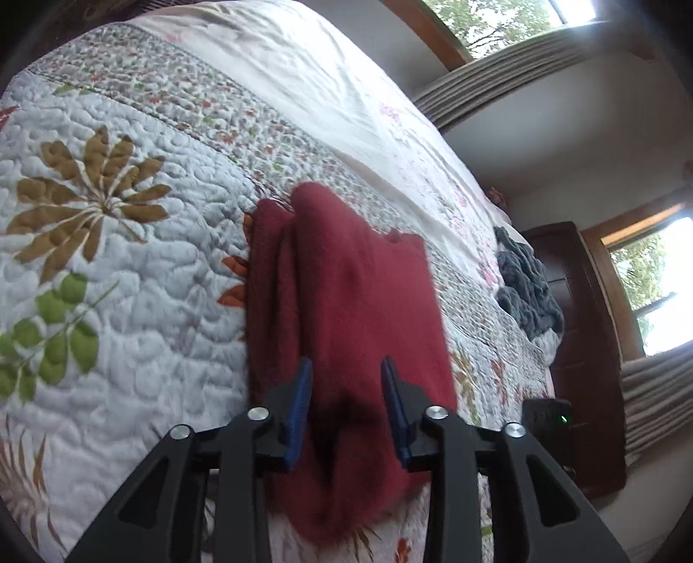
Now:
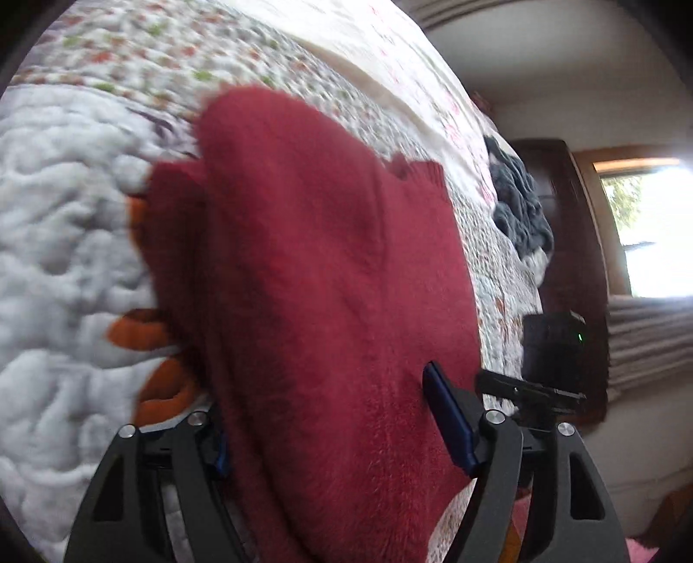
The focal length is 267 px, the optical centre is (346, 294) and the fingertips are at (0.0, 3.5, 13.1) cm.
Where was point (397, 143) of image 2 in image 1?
[397, 226]
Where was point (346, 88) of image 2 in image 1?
[361, 185]
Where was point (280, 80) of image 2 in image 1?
[317, 176]
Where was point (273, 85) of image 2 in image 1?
[313, 179]
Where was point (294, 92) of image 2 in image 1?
[325, 185]
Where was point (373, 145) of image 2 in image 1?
[377, 225]
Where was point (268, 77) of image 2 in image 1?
[311, 173]
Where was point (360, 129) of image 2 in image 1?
[368, 213]
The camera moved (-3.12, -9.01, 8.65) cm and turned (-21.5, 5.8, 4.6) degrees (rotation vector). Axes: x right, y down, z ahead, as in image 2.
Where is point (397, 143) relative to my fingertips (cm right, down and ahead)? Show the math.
Match in image 1: (397, 226)
Lens distortion: too large to triangulate
Depth by eye ≈ 26.5 cm
Right of the camera ≈ 5.8 cm
Down from the camera ≈ -17.2 cm
From the fingertips = (right, down, depth) − fingertips = (5.8, -17.2, 26.5) − (0.0, 3.5, 13.1) = (5.8, -20.7, 13.4) cm
Between the fingers? no
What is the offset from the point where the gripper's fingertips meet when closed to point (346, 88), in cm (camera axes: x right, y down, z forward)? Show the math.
Match in image 1: (361, 185)
Lens distortion: too large to triangulate
Depth by eye ≈ 21.1 cm
Right of the camera ≈ 0.0 cm
Down from the camera ≈ -20.8 cm
From the fingertips = (right, down, depth) − fingertips = (0.0, -20.8, 21.1) − (0.0, 3.5, 13.1) = (0.0, -24.3, 8.0) cm
Between the fingers? no
